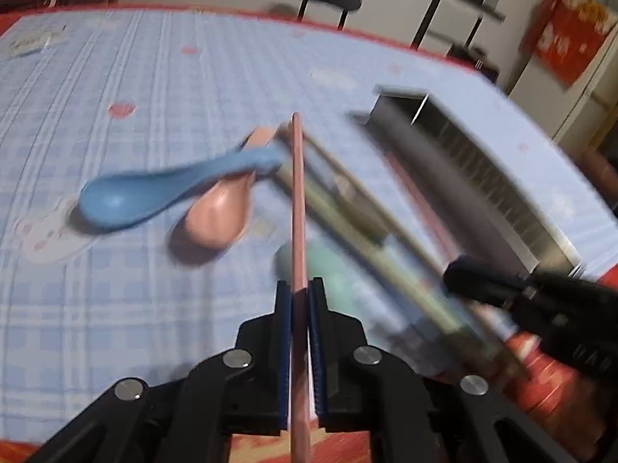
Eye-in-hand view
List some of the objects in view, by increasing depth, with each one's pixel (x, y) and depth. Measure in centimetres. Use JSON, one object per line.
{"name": "blue spoon", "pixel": [116, 201], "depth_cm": 18.9}
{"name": "pink spoon", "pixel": [220, 217], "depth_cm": 20.8}
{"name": "green spoon", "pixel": [323, 261], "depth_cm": 22.3}
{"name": "metal cutlery box", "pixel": [487, 214], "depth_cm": 26.2}

